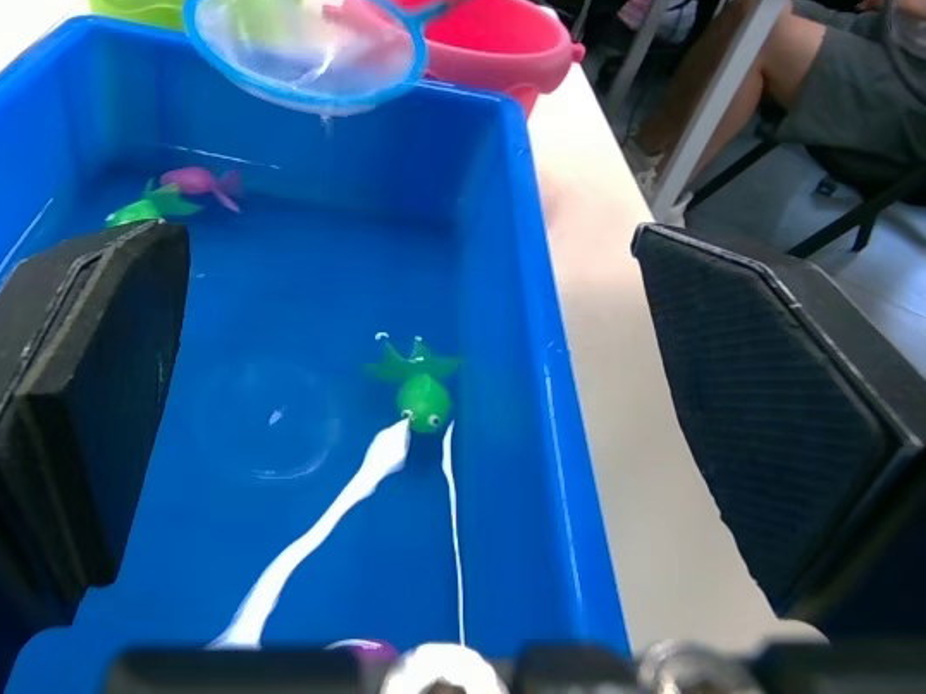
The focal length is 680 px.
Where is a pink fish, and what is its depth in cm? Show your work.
Position in the image: (193, 181)
Edges: (174, 170), (239, 193)
Span in the image = √((239 - 174)² + (193 - 170)²) = 69 px
Physical span ≈ 3.0 cm
Depth = focal length × physical span / span in the image = 680 × 3.0 / 69 = 29.6 cm
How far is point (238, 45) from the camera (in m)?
0.24
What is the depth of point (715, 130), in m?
1.28
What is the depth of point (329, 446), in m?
0.22
